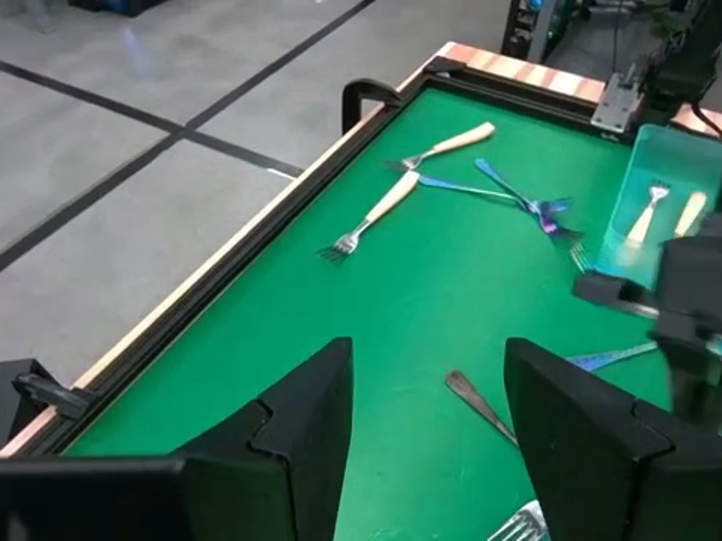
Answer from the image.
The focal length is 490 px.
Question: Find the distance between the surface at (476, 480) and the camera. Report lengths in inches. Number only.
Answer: 16.0

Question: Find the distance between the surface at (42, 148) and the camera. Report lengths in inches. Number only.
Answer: 84.5

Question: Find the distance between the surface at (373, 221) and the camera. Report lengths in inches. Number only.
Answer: 24.1

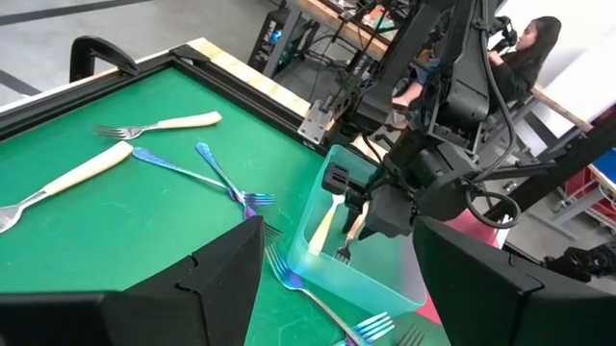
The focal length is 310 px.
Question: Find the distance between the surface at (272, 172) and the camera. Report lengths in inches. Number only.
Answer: 20.8

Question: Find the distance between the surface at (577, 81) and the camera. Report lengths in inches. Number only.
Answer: 128.1

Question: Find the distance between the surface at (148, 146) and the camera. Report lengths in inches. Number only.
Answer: 17.3

